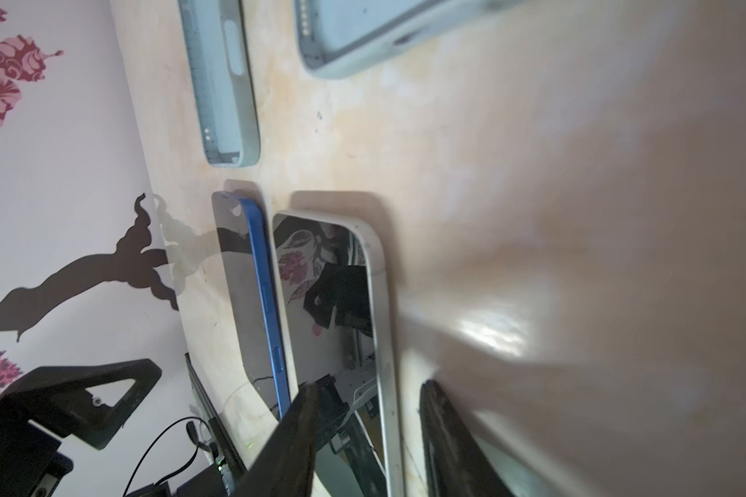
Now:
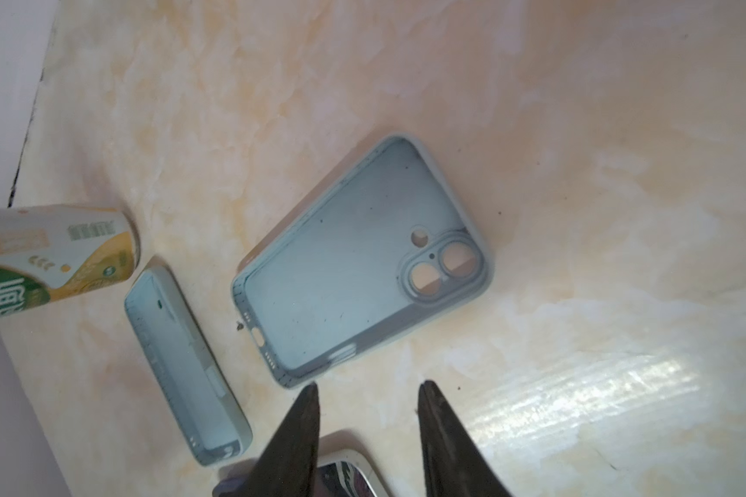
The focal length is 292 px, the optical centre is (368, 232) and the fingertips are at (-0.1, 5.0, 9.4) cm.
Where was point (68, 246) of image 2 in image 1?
out of view
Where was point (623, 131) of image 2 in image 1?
out of view
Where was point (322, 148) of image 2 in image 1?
out of view
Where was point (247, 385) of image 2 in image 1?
[269, 72]
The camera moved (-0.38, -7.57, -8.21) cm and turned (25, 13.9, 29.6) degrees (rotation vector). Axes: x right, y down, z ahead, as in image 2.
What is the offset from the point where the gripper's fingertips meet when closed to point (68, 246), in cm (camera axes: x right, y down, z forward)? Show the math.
Same point in image 1: out of view, so can't triangulate
Estimated depth ≈ 19.9 cm
Right of the camera = (x - centre x) * depth / focal length = (68 - 368) * 19.9 / 292 = -20.4 cm
Down from the camera = (y - centre y) * depth / focal length = (246 - 232) * 19.9 / 292 = 1.0 cm
From the fingertips = (right, down, depth) - fingertips = (-20.4, 1.0, 19.9) - (-0.1, 5.0, 9.4) = (-20.3, -4.0, 10.5) cm
Between the fingers? no
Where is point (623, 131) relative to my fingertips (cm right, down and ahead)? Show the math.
Same point in image 1: out of view, so can't triangulate
Estimated depth ≈ 9.8 cm
Right of the camera ≈ 8.7 cm
Down from the camera ≈ -3.2 cm
From the fingertips = (right, down, depth) - fingertips = (8.7, -3.2, 9.8) - (-0.1, 5.0, 9.4) = (8.8, -8.2, 0.4) cm
Between the fingers? no
